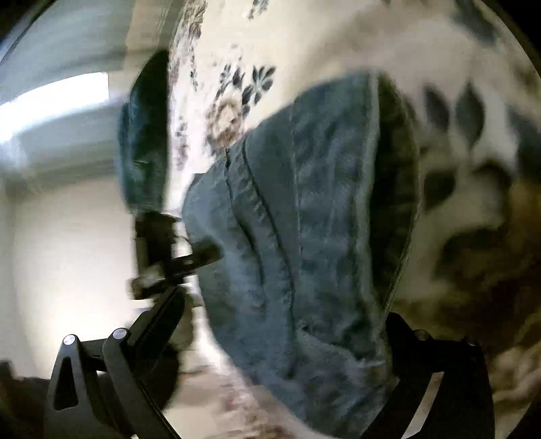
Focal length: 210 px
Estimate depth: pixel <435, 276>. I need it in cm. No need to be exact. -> 11 centimeters
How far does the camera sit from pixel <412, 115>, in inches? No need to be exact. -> 4 inches
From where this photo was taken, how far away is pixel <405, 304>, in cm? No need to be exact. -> 12 centimeters
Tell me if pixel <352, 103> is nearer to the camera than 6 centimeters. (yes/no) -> no
